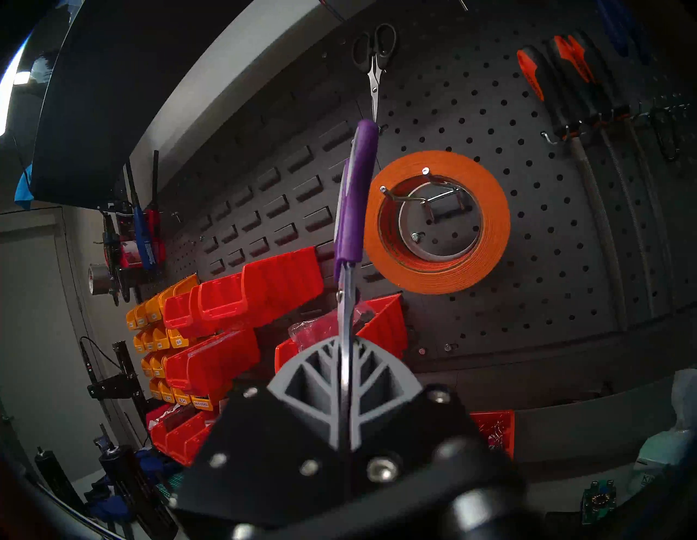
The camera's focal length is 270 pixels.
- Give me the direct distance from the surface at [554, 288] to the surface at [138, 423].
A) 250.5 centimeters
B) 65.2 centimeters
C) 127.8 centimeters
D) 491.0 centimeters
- A
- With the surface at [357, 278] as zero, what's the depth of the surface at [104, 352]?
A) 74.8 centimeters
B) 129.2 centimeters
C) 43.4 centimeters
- B
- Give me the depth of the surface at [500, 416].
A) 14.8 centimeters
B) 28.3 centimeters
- B
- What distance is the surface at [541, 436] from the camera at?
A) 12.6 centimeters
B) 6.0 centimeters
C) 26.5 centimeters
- C
